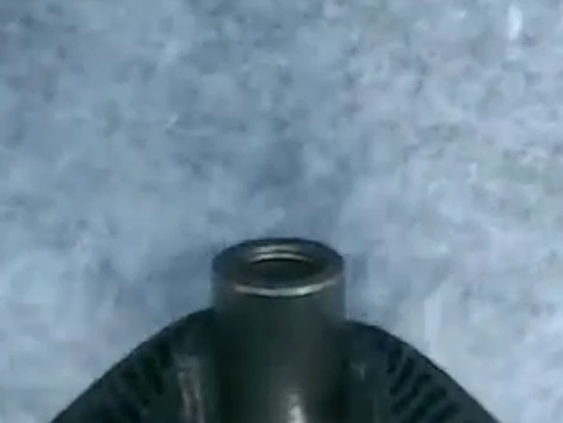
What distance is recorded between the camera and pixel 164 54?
11.1cm

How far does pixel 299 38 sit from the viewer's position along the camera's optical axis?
0.349ft

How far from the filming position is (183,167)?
119mm

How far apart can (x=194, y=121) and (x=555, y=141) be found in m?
0.051

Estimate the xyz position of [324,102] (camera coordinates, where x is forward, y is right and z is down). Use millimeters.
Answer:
(110, 6, -15)

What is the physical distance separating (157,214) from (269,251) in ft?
0.060

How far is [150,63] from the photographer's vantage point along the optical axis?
0.369ft

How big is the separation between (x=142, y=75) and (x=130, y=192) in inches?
0.74

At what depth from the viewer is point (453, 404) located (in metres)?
0.104

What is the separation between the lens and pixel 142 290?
0.132 m

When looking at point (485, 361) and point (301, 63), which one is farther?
point (485, 361)

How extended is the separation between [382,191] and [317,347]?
0.97 inches

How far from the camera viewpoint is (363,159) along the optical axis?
0.114m

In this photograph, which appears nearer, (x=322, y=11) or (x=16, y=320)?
(x=322, y=11)

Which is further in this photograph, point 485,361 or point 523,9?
point 485,361

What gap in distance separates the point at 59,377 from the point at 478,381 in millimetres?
72

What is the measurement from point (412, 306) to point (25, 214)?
0.202 ft

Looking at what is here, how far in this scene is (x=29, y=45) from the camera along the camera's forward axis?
11.3cm

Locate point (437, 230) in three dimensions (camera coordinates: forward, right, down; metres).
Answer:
(0.119, 0.024, 0.003)

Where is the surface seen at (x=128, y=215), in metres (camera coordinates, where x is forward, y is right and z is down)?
(0.125, -0.023, 0.001)

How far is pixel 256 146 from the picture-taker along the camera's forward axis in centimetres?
11.6
